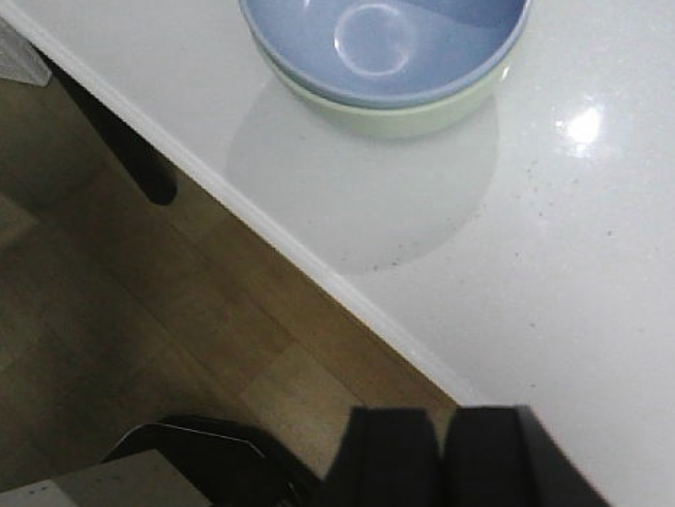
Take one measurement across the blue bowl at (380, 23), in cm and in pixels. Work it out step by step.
Real size ≈ 12.2 cm
Edge pixels: (248, 23), (523, 23)
Size in the image = 523 − 248 = 275 px
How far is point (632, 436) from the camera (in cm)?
31.9
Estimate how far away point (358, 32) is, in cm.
38.0
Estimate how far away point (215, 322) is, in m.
1.17
